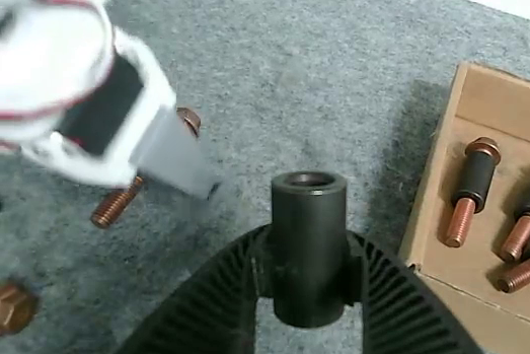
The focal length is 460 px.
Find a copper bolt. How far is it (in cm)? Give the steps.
Location: (16, 303)
Edge pixels: (17, 284), (17, 332)
Size in the image = 332 - 284 = 48 px
Actual size: about 1.7 cm
Depth = focal length * actual size / size in the image = 460 * 1.7 / 48 = 16.3 cm
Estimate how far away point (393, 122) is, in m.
0.288
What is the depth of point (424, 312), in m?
0.093
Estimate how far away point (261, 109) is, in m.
0.274
